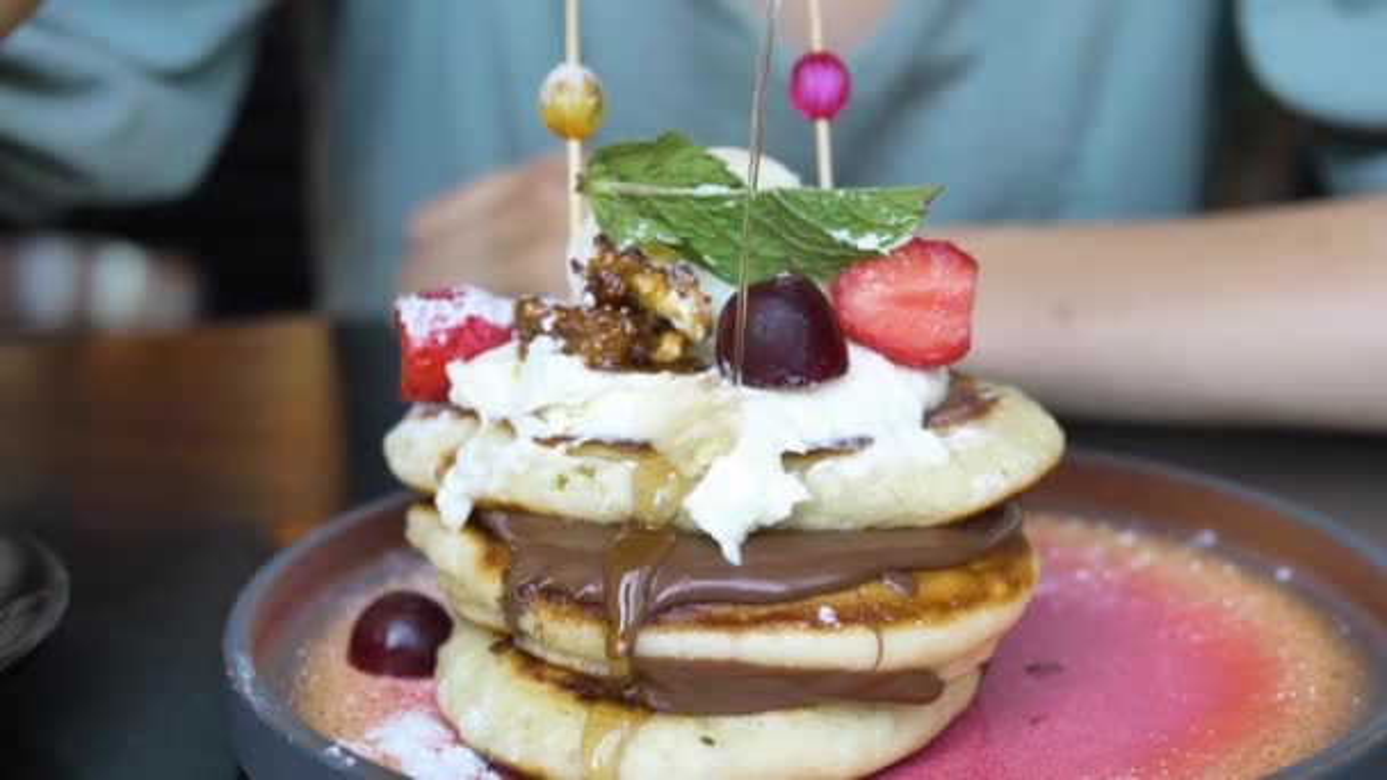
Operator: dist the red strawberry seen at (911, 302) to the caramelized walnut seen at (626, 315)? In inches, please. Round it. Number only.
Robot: 2
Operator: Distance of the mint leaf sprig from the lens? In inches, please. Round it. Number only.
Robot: 14
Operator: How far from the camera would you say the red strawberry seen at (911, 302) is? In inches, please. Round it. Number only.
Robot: 14
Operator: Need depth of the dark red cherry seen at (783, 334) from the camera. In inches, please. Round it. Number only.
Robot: 14
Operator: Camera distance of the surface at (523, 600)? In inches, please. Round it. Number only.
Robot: 14
